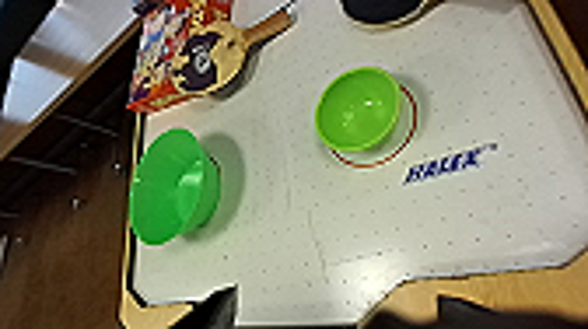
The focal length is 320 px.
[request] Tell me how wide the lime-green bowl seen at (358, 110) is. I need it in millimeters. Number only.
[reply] 103
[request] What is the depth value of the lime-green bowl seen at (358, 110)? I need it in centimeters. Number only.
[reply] 43.3
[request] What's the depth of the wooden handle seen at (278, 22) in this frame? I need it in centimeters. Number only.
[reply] 56.4
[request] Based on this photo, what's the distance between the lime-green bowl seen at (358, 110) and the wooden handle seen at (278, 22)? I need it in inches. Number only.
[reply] 9.8
